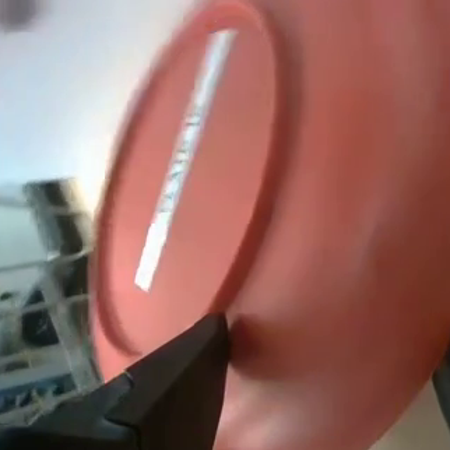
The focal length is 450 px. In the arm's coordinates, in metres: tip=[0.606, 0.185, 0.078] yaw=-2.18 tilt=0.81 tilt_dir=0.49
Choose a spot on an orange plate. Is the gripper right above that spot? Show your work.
Orange plate: at (312, 222)
Spot straight below the gripper: (329, 334)
Gap right in the picture ≈ 0.005 m, after correcting for the viewing angle (in raw pixels, the point is left of the landing spot)
Gap up in the picture ≈ 0.026 m
Picture right, in the arm's axes = (cos(yaw), sin(yaw)) = (cos(-2.18), sin(-2.18)) = (-0.572, -0.820)
Picture up, in the arm's axes = (-sin(yaw), cos(yaw)) = (0.820, -0.572)
Move = gap right * picture right + gap up * picture up = 0.005 * (-0.572, -0.820) + 0.026 * (0.820, -0.572) = (0.018, -0.019) m
Goal = tip + move = (0.606, 0.185) + (0.018, -0.019) = (0.624, 0.166) m
Distance to move = sqrt(0.018^2 + (-0.019)^2) = 0.026 m
Lined up (within 0.02 m)? 0.026 >= 0.02, so no
